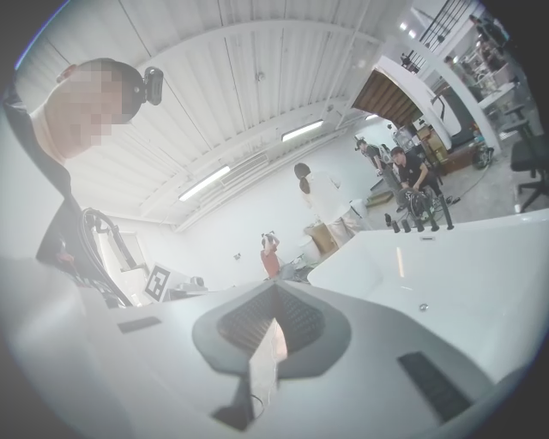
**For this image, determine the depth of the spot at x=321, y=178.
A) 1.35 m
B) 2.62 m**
A

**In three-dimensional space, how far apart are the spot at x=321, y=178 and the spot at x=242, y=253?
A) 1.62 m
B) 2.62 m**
B

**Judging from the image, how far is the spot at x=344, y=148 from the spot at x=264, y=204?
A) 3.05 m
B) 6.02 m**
A

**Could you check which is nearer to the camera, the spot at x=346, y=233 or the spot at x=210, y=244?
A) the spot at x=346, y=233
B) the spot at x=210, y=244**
A

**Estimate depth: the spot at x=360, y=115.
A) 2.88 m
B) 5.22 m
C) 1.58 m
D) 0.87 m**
A

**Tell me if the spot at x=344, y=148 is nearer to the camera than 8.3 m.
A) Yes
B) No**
A

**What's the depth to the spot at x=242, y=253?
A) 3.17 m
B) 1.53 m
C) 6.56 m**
A

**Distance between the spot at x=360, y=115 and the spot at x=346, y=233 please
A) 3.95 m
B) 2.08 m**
A

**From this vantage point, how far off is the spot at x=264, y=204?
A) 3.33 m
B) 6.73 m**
A

